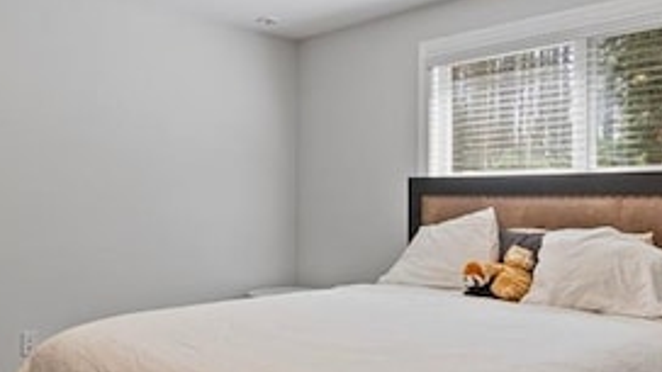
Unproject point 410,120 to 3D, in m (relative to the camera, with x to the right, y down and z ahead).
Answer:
(0.48, -0.40, 4.39)

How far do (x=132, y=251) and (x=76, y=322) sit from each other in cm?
53

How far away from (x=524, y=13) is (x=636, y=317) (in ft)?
5.98

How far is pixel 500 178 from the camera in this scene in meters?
3.69

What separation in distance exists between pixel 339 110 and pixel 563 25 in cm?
166

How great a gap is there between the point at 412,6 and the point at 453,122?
751mm

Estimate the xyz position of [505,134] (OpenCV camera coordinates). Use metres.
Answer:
(0.96, -0.28, 3.96)

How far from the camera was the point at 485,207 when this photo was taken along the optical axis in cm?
368

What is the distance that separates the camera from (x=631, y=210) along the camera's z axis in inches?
123

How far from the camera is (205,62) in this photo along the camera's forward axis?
4.60 metres

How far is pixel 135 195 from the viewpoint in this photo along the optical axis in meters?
4.22

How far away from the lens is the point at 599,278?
9.16ft

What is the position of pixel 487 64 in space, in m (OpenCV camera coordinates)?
(0.88, -0.68, 4.04)

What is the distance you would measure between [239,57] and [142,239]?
1.43 metres

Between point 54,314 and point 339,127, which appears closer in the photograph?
point 54,314

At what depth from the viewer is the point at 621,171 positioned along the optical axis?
10.8ft

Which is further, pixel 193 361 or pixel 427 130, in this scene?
pixel 427 130

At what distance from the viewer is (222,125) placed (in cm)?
469

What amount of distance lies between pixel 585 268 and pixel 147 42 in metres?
2.85

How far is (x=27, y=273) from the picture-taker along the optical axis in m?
3.74

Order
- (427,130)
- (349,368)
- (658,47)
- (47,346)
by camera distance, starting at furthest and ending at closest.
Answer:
(427,130)
(658,47)
(47,346)
(349,368)

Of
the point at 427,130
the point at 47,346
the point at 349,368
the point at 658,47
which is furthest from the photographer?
the point at 427,130

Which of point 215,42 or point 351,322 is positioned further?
point 215,42
